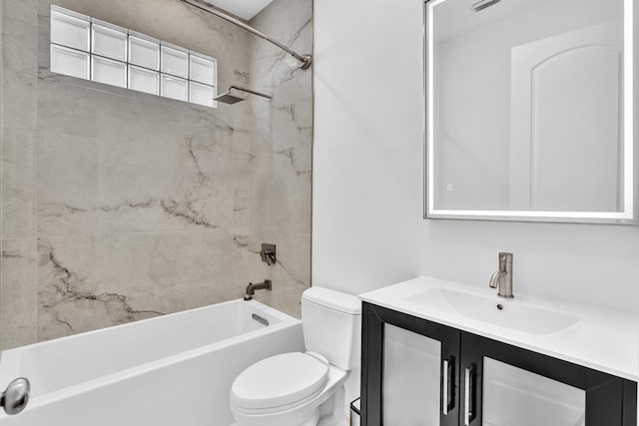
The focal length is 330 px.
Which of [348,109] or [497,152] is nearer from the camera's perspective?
[497,152]

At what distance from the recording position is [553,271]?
3.75 feet

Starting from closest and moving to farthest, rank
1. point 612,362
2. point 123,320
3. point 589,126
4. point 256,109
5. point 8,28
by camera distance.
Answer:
point 612,362
point 589,126
point 8,28
point 123,320
point 256,109

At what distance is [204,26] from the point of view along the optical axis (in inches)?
91.8

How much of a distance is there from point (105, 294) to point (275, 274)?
1020mm

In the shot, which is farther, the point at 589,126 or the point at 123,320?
the point at 123,320

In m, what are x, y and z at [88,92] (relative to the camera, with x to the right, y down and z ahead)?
(-1.31, -0.69, 1.89)

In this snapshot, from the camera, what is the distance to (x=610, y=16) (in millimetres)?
1011

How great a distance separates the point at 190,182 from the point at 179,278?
660mm

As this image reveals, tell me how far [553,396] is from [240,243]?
211cm

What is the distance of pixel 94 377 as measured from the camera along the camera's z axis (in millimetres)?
1848

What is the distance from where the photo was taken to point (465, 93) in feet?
4.43

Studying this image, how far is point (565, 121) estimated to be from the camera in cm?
110

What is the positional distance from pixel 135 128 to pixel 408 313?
6.33ft

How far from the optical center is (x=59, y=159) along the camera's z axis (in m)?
1.80

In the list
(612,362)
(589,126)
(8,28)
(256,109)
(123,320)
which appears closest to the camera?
(612,362)

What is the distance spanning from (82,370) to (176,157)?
134cm

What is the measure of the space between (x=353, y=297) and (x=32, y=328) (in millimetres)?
1684

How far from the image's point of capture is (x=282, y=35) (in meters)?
2.29

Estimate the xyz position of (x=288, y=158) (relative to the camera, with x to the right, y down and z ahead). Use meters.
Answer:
(-0.21, -0.37, 2.22)

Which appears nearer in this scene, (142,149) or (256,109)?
(142,149)

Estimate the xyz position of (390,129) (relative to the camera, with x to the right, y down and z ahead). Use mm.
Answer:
(343, -403, 1606)

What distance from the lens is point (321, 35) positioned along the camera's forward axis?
6.50ft
